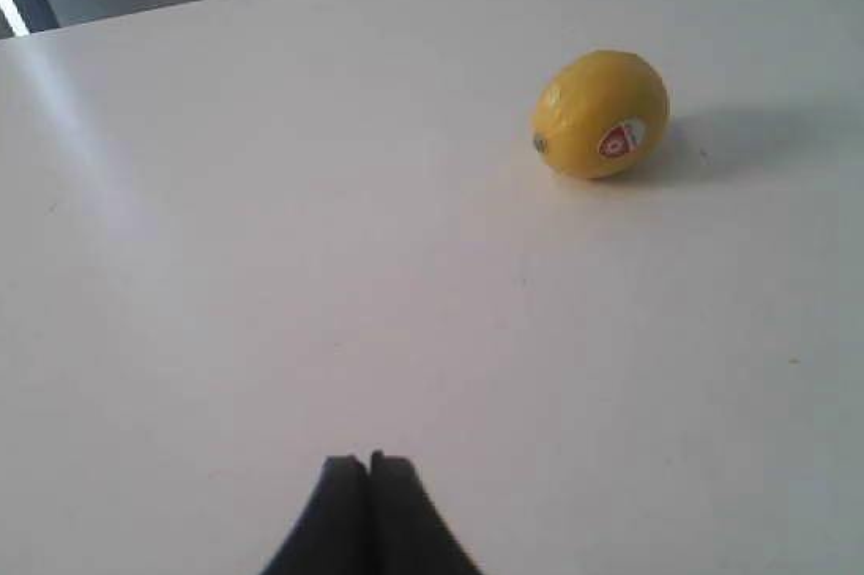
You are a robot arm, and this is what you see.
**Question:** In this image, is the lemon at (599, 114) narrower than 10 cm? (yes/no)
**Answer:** Yes

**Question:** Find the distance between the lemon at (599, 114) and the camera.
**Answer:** Around 34.4 cm

